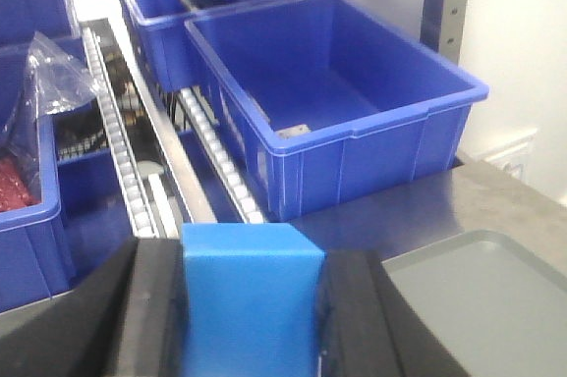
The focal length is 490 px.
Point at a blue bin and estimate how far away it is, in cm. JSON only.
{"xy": [356, 92], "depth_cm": 100.2}
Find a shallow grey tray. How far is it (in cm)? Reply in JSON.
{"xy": [476, 307], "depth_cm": 55.3}
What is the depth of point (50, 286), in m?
0.630
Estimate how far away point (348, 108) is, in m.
0.963
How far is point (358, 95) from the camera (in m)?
0.994
